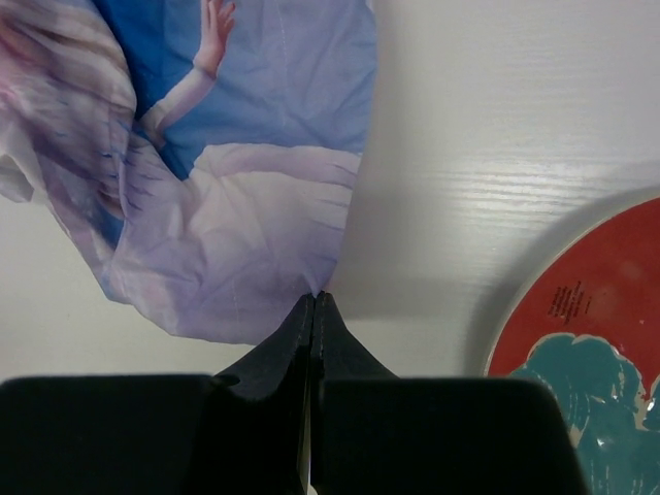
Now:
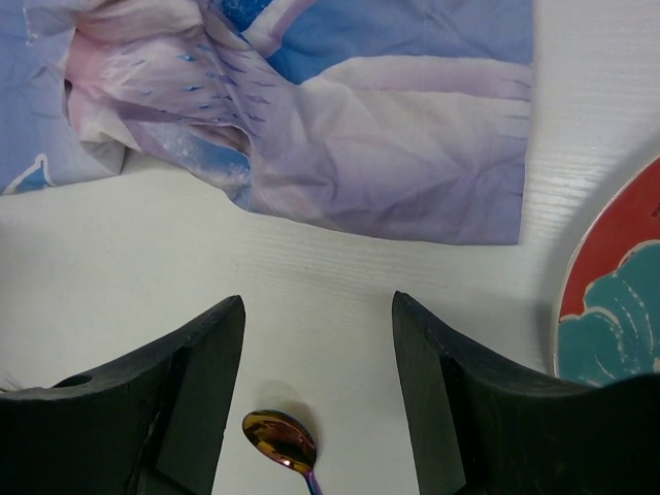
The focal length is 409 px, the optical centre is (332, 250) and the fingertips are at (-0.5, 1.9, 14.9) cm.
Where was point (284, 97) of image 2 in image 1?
[167, 190]
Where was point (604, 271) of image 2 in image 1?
[517, 363]
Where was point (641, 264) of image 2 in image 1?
[544, 358]
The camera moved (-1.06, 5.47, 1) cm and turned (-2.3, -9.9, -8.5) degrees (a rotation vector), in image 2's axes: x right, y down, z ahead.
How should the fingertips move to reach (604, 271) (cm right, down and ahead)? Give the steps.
In image 1: (517, 363)
Lens distortion: small
Without the rotation = (517, 363) rotated by (2.3, 9.9, 8.5) degrees = (587, 389)
Shift in y = 389 - 271 = 118 px
Pixels from centre = 389 - 250 = 139 px
Depth = (focal length × move down - pixels from centre × move ahead) / shift = (409 × 5.47 - 139 × 1) / 118 = (2237.23 - 139) / 118 = 2098.23 / 118 = 17.8 cm
Right of the camera ≈ 12.0 cm
Down from the camera ≈ 0.9 cm
Offset = (right, down, depth) - fingertips = (12.0, 0.9, 17.8) - (-0.5, 1.9, 14.9) = (12.5, -1.0, 2.9) cm
If I closed now, would that point be between the fingertips? no
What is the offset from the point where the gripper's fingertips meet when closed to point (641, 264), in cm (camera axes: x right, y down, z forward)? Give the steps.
In image 1: (544, 358)
Lens distortion: small
Without the rotation = (544, 358) rotated by (2.3, 9.9, 8.5) degrees = (620, 390)
Shift in y = 390 - 264 = 126 px
Pixels from centre = 390 - 250 = 140 px
Depth = (focal length × move down - pixels from centre × move ahead) / shift = (409 × 5.47 - 140 × 1) / 126 = (2237.23 - 140) / 126 = 2097.23 / 126 = 16.6 cm
Right of the camera ≈ 12.7 cm
Down from the camera ≈ 0.6 cm
Offset = (right, down, depth) - fingertips = (12.7, 0.6, 16.6) - (-0.5, 1.9, 14.9) = (13.2, -1.3, 1.7) cm
If I closed now, would that point be between the fingertips? no
